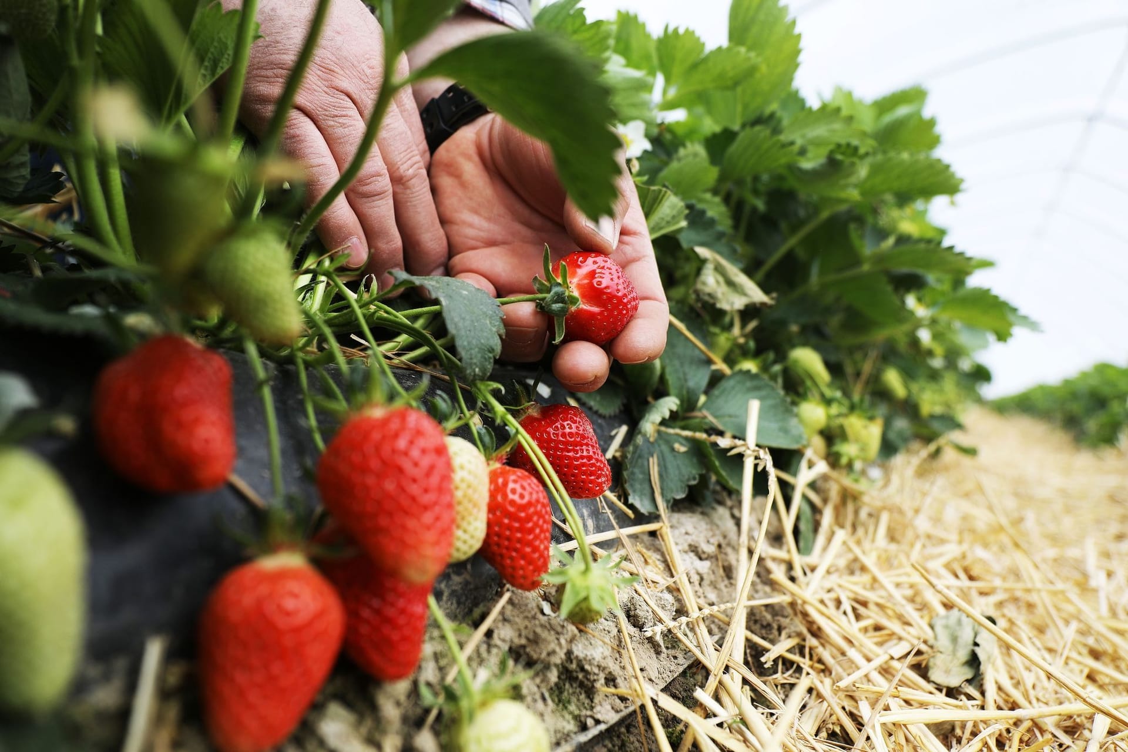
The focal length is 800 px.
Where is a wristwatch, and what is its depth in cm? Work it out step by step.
Position in the image: (449, 114)
Edges: (425, 134), (473, 95)
Span in the image = √((473 − 425)² + (134 − 95)²) = 62 px
True span ≈ 2.7 cm
Distance = focal length × true span ÷ span in the image = 800 × 2.7 ÷ 62 = 34.8 cm
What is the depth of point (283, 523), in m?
0.153
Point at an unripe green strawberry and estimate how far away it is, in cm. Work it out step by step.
Position in the image: (468, 496)
Edges: (467, 441), (469, 557)
Span in the image = √((469 − 467)² + (557 − 441)²) = 116 px
True span ≈ 2.6 cm
Distance = focal length × true span ÷ span in the image = 800 × 2.6 ÷ 116 = 17.9 cm
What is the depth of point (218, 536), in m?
0.160
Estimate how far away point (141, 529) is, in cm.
15.1
